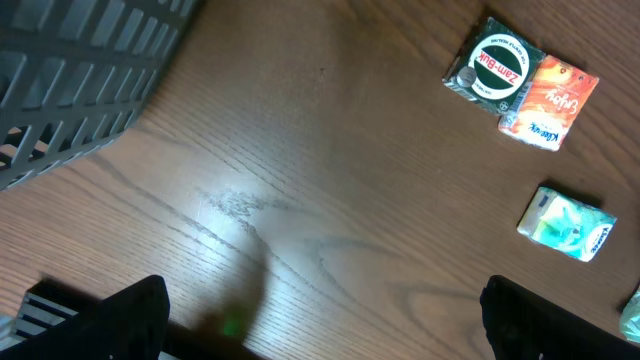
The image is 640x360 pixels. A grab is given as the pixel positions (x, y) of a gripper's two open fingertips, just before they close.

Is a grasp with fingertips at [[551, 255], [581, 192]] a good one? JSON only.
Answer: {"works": true}

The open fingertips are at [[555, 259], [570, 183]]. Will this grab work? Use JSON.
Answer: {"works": true}

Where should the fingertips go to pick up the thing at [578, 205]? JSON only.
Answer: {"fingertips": [[540, 251], [577, 189]]}

